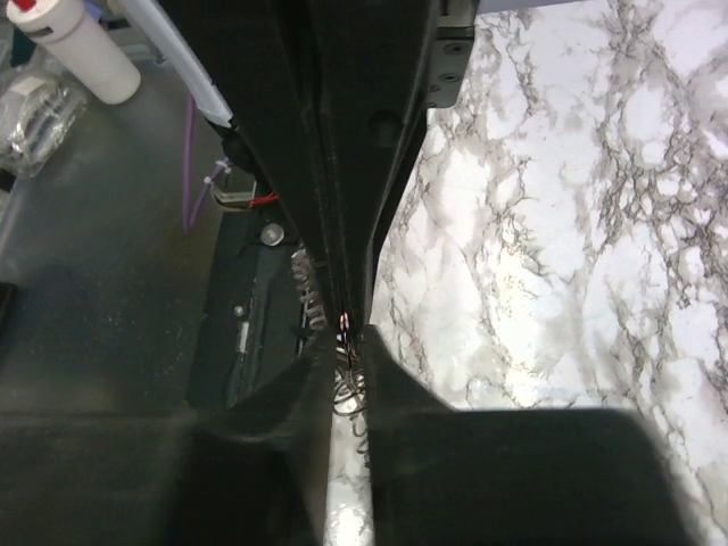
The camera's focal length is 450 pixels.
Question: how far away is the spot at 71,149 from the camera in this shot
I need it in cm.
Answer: 69.8 cm.

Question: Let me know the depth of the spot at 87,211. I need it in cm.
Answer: 64.3 cm.

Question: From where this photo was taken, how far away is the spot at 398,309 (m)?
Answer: 0.489 m.

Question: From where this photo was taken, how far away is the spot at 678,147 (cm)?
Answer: 48.8 cm.

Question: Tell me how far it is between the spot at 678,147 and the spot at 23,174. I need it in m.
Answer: 0.903 m.

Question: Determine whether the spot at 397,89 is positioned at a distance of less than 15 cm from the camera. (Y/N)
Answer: Y.

